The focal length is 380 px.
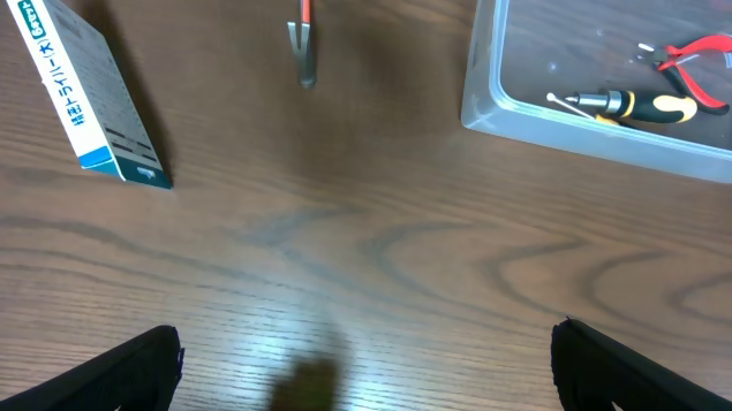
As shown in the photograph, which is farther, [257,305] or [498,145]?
[498,145]

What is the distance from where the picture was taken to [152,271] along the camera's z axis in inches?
12.19

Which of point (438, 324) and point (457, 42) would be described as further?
point (457, 42)

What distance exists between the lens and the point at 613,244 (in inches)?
14.11

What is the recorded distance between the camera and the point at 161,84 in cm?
32.2

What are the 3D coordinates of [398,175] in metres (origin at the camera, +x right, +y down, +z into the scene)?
(0.029, -0.027, 0.340)

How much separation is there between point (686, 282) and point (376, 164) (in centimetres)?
32.9

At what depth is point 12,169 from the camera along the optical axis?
303 millimetres

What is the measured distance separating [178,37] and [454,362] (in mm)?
377

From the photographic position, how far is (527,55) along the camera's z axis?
36.2cm

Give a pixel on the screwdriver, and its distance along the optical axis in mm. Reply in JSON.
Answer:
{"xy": [625, 107], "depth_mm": 351}

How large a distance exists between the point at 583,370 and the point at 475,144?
0.292 m

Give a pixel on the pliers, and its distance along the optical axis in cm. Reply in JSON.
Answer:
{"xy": [677, 58], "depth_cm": 37.5}

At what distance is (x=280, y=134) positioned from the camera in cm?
33.0

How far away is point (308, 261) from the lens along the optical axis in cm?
32.5

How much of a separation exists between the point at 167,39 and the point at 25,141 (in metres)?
0.142

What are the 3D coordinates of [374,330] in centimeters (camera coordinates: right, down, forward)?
(0.7, 11.0, 32.7)

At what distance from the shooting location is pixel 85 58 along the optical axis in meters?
0.272

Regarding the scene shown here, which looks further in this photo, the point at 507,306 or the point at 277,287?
the point at 507,306
